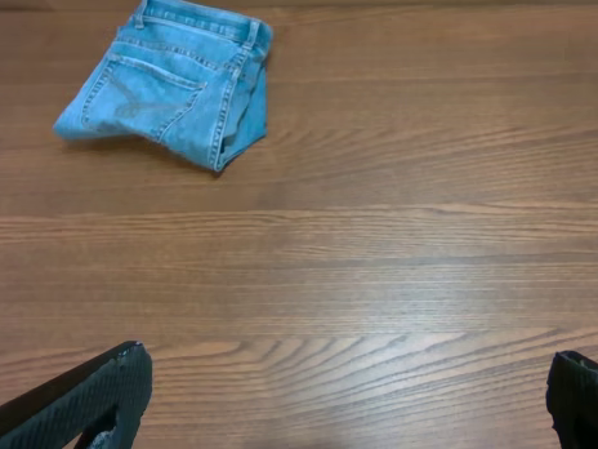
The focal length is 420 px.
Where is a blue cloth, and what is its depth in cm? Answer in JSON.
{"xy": [172, 92], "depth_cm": 54.3}
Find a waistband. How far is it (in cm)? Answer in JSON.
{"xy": [242, 29], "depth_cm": 57.5}
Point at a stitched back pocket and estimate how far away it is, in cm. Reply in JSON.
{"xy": [139, 96], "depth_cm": 53.1}
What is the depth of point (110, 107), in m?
0.510
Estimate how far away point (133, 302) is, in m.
0.478
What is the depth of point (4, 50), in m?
0.635
